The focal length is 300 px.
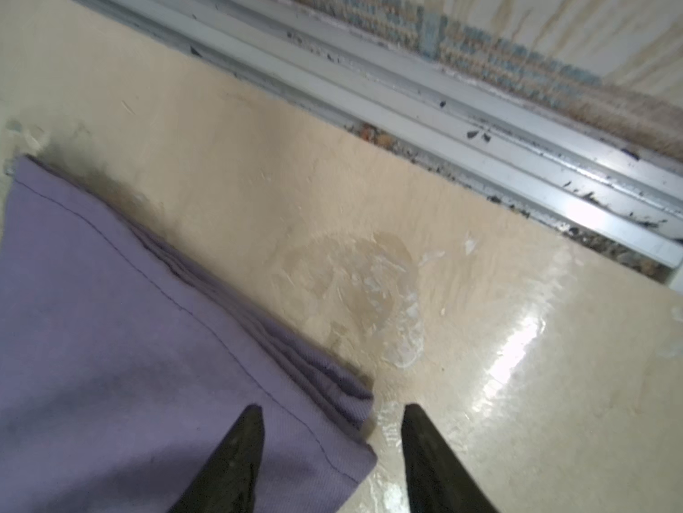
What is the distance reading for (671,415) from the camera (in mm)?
124

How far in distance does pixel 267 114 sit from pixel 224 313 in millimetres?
92

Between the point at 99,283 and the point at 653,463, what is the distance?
26.7 centimetres

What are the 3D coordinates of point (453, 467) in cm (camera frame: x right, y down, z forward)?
(2.5, 4.5, 7.0)

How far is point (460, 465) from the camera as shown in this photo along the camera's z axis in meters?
0.071

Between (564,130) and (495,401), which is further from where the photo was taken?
(564,130)

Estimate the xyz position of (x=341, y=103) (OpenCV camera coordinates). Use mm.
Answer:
(0, -76, 161)

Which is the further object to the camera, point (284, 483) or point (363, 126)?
point (363, 126)

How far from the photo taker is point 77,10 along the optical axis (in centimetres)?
16.3

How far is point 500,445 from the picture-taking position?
135mm

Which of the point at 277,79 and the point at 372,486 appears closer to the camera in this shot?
the point at 372,486

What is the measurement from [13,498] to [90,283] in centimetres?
12.0

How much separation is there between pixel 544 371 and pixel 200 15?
27.8cm

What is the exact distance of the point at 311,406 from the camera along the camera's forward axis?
0.134 m

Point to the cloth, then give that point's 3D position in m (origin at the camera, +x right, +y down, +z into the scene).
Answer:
(68, 336), at (-0.154, 0.042, 0.167)

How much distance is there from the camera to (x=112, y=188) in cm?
16.3

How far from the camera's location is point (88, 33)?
16.3 cm

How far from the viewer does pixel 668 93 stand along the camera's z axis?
128 millimetres
